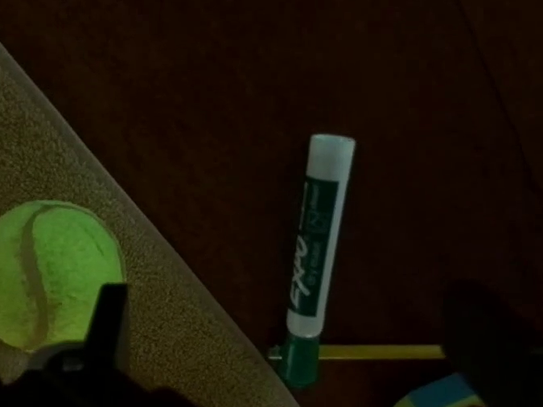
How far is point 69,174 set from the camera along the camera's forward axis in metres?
0.253

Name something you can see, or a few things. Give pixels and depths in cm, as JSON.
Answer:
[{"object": "tennis ball", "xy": [45, 277], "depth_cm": 20.7}, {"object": "yellow stick", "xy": [379, 352], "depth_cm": 30.7}]

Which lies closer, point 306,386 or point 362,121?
point 362,121

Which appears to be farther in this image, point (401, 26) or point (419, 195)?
point (419, 195)

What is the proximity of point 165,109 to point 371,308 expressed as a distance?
140 mm

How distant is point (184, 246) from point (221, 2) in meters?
0.109

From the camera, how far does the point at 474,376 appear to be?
5.98 inches

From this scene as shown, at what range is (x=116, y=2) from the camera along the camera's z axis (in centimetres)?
23.8

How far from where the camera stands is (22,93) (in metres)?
0.239

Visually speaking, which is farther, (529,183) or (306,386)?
(306,386)

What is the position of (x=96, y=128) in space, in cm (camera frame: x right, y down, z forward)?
(-7.7, -3.3, 25.2)

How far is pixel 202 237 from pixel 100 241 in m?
0.060

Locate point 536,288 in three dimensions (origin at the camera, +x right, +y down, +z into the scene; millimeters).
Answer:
(127, 42, 309)

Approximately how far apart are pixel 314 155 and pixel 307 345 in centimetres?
8.9

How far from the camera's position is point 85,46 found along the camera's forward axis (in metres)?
0.241

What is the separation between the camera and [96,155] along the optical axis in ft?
0.839

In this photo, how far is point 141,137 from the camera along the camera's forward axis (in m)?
0.257

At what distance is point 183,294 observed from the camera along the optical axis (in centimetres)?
28.0
